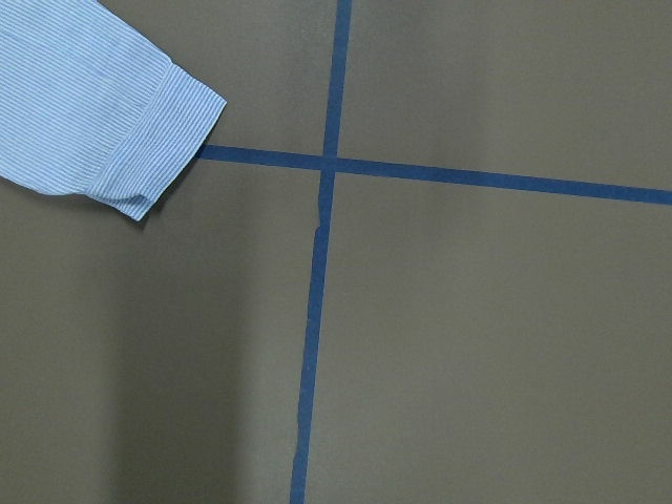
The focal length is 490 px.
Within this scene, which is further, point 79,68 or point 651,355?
point 651,355

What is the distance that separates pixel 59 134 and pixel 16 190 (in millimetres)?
48

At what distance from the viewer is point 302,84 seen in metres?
0.335

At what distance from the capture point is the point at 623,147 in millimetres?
346

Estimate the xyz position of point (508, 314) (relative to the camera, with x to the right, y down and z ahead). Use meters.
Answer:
(0.122, 0.046, 0.345)

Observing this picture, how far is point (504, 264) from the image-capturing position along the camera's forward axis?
0.344 meters

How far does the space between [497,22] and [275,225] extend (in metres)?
0.211

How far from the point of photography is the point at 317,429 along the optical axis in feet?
1.116

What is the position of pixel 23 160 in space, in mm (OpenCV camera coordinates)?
(-208, -60, 321)

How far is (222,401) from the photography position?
0.337 m

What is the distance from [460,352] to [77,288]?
0.882 ft

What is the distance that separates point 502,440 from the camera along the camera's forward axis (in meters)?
0.347

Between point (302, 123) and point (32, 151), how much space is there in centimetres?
18.2

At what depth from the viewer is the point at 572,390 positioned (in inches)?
13.72

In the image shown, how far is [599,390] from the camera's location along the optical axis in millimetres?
349

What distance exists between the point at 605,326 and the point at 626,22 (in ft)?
0.714

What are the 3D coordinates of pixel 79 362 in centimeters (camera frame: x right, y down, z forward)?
(-17.6, 7.7, 33.1)

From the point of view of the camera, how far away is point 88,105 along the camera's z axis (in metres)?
0.328

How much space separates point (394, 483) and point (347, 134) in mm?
248
